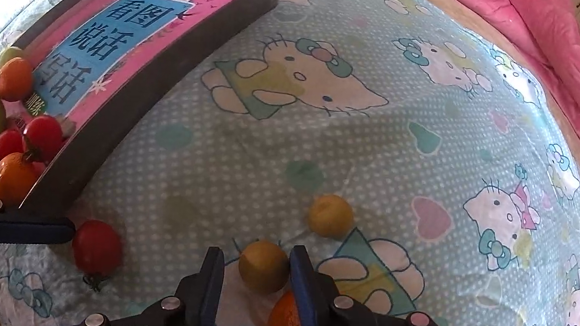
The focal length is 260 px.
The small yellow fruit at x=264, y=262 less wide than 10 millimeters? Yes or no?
No
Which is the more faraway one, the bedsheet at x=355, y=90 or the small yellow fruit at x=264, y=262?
bedsheet
